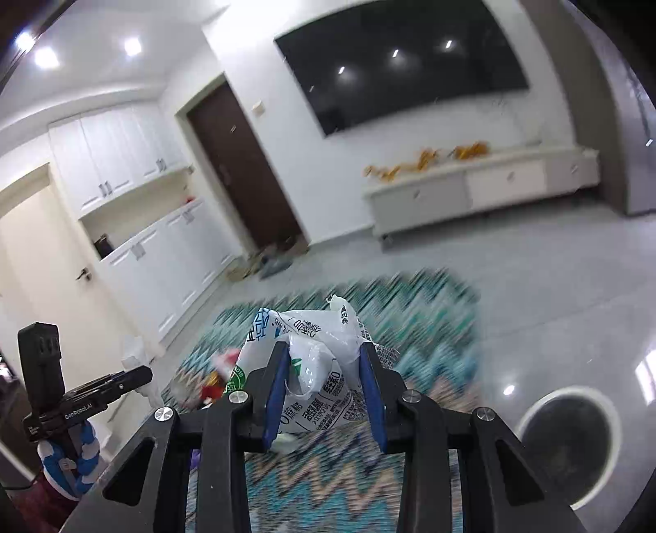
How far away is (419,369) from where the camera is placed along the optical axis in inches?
10.79

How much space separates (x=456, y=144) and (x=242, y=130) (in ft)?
6.716

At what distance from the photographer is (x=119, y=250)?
1.534 meters

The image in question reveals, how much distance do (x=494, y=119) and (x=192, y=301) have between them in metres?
2.906

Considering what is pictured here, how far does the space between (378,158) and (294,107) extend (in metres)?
0.697

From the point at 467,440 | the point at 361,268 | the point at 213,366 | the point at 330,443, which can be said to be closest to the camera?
the point at 467,440

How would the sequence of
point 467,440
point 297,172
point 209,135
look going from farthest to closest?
point 209,135, point 297,172, point 467,440

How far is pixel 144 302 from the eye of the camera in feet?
5.593

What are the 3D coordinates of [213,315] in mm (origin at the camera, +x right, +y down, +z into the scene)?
(-922, 249, 1965)

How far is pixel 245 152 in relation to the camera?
232.8 cm

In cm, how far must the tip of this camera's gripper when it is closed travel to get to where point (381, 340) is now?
23.2

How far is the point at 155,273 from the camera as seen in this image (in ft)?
6.071

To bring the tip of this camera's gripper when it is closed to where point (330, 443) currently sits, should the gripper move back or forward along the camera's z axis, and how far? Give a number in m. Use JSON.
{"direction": "forward", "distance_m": 0.115}

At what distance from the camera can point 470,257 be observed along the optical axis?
117.1 centimetres

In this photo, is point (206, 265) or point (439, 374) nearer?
point (439, 374)

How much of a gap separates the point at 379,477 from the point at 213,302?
230.1cm

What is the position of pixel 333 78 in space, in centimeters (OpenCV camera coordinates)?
(6.6, -133.5, 121.3)

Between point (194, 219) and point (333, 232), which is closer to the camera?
point (333, 232)

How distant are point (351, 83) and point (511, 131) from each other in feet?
3.736

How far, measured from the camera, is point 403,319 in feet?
1.171

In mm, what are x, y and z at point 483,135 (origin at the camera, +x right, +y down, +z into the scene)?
(1071, -1014, 1216)

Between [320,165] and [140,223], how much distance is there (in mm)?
1747

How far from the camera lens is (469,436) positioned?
0.060 meters

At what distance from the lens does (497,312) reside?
2.674 ft

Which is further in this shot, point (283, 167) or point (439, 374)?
point (283, 167)

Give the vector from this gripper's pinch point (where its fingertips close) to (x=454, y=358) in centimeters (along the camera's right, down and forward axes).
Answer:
(15.4, 4.9, 13.3)

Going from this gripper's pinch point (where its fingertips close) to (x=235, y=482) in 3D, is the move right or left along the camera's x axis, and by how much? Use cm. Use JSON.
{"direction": "left", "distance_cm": 2.4}
